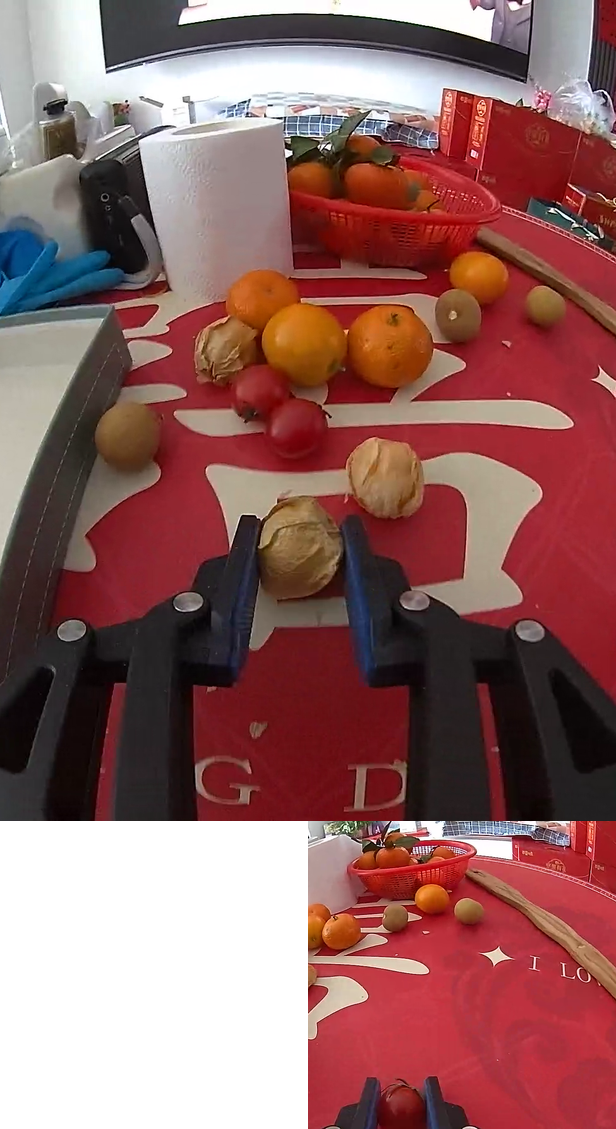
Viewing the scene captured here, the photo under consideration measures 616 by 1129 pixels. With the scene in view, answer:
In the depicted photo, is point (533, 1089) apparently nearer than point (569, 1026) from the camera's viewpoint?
Yes

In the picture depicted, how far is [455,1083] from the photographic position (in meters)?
0.125

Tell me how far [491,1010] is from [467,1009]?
0.016 metres

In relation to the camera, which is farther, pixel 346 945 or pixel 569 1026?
pixel 346 945

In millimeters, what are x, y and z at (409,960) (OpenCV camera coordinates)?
(-43, -12, 205)

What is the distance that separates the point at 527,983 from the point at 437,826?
1527mm

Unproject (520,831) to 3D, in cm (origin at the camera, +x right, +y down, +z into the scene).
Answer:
(38.6, -84.6, 130.8)

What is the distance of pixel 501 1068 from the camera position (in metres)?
0.132

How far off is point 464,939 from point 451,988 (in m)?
0.064

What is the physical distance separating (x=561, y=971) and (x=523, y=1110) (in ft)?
0.388

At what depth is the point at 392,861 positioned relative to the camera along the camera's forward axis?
0.276 metres

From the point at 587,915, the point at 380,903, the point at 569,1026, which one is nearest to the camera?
the point at 569,1026

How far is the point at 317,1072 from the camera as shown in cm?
12.5

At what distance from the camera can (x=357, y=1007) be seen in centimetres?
16.7

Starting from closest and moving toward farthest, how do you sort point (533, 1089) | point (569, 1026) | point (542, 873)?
1. point (533, 1089)
2. point (569, 1026)
3. point (542, 873)

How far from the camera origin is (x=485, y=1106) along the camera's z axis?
11.5 centimetres

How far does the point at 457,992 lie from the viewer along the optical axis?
6.95 inches

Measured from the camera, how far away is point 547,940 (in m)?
0.229

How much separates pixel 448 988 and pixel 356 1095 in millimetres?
96

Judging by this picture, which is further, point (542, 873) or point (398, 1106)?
point (542, 873)

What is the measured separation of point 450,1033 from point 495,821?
4.933 ft

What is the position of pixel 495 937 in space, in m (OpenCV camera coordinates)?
(0.031, -0.034, 0.231)

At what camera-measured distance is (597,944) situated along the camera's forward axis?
0.229 metres
